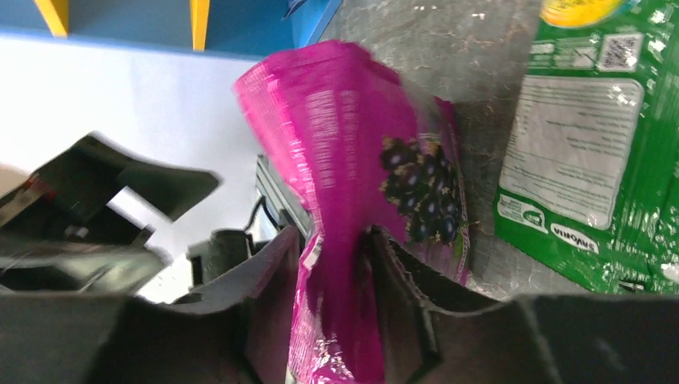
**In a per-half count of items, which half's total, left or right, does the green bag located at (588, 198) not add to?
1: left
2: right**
1

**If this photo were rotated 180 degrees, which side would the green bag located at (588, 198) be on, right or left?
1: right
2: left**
2

